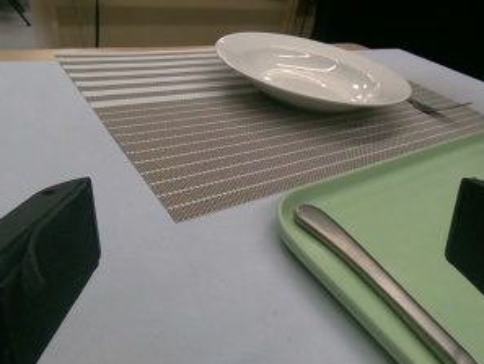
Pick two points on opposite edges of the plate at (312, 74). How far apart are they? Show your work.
Actual size: about 19.3 cm
Edges: (217, 52), (405, 99)
Size in pixels = sqrt((405 - 217)^2 + (99 - 52)^2) = 194 px
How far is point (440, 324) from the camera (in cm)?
17.1
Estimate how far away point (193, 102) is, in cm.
33.6
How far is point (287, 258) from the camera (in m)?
0.19
